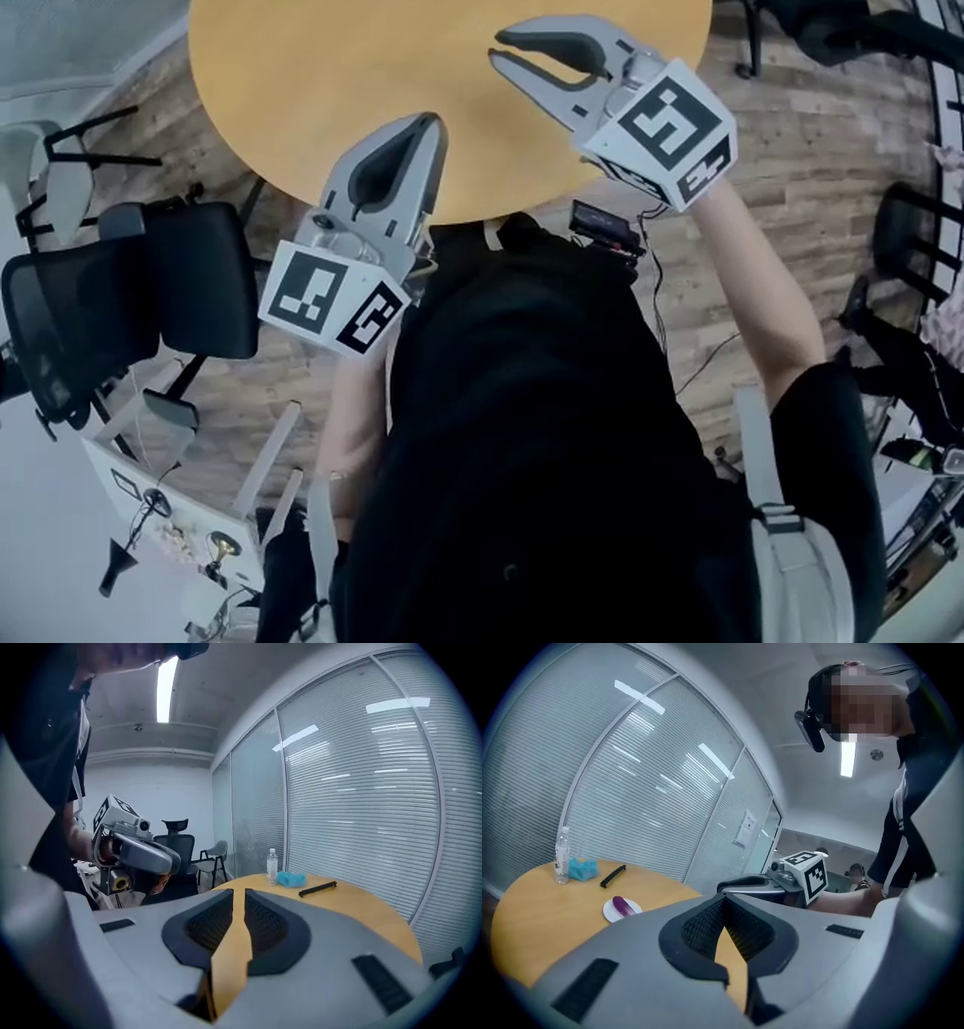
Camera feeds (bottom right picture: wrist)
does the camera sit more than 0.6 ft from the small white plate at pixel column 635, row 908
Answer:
yep
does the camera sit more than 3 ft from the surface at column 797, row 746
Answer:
yep
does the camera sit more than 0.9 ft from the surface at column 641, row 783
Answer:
yep
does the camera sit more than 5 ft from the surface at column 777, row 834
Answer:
yep
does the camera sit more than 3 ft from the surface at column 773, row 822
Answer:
yep
